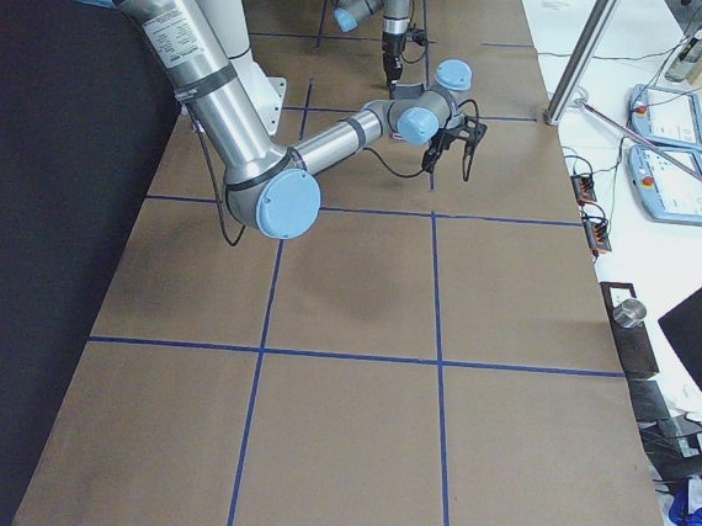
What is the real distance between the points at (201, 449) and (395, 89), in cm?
117.0
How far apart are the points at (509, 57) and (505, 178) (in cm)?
58.6
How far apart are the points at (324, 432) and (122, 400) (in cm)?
43.2
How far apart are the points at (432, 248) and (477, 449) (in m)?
0.47
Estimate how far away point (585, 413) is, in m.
0.94
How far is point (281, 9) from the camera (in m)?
1.82
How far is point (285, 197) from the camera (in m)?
0.71
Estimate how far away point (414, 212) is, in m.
1.24
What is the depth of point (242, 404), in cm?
95.7
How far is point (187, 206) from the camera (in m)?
1.25
